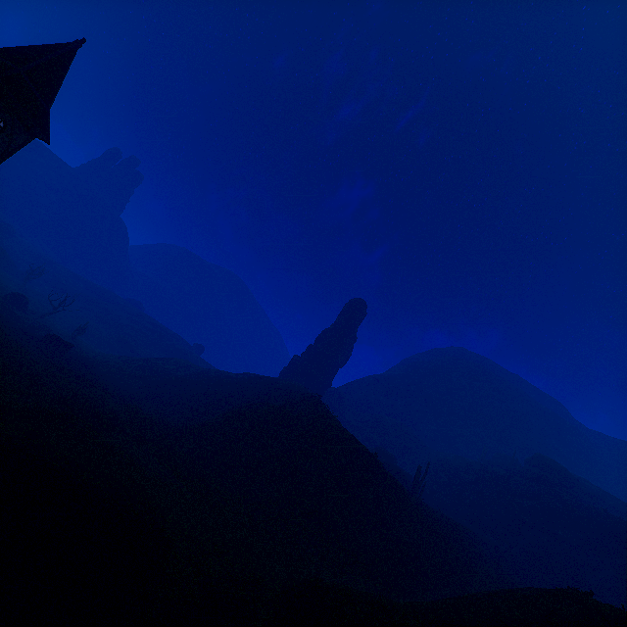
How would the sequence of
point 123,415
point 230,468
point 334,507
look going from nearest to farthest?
point 334,507
point 230,468
point 123,415

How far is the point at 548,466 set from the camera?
52469mm

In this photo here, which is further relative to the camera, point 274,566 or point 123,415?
point 123,415

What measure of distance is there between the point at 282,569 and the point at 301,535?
5.06m

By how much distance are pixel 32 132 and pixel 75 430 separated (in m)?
18.4

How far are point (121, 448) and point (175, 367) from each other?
4032 cm

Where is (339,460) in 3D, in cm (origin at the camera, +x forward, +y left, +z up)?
(3069, -254, -1443)

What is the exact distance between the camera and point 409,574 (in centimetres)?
2534

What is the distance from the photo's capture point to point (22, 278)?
7725 centimetres

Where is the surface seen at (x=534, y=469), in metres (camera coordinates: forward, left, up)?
(51.94, -36.60, -25.89)

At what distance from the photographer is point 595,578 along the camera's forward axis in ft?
113

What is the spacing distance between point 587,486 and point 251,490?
60.3m

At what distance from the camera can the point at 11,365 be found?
25.1 meters

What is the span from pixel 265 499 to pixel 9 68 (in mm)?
32323

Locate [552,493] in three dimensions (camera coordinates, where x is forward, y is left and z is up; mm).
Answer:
(46281, -35217, -26539)

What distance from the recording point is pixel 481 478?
168 ft

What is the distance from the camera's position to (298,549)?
23078mm

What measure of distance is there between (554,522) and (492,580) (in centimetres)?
1767

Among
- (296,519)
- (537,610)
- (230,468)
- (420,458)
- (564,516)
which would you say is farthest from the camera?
(420,458)

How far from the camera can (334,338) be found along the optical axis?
73.1 metres

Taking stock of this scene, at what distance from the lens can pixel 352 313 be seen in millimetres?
77188

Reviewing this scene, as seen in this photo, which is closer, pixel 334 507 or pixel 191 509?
pixel 191 509

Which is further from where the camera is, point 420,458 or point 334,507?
point 420,458
